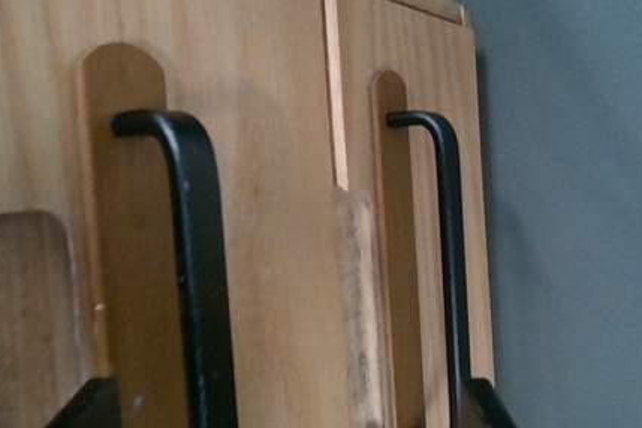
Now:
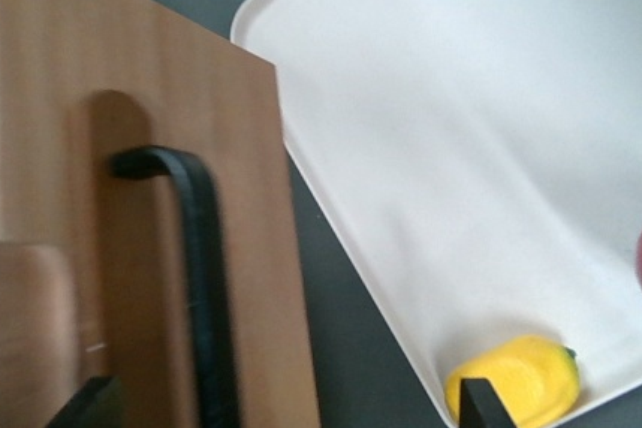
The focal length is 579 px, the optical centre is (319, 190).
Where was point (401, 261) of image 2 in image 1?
out of view
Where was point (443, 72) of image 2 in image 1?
out of view
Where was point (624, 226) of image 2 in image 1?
out of view
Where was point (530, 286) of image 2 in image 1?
out of view
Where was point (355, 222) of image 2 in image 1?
out of view
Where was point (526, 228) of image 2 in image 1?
out of view
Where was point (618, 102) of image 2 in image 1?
out of view
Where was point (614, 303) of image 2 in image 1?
out of view
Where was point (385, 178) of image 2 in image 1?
out of view
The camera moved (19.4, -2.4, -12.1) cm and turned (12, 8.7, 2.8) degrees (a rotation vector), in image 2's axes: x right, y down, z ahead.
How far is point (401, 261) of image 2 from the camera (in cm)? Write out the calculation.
Same point in image 1: out of view, so can't triangulate
Depth ≈ 40.5 cm
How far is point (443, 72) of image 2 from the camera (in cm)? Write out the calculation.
Same point in image 1: out of view, so can't triangulate
Depth ≈ 40.0 cm
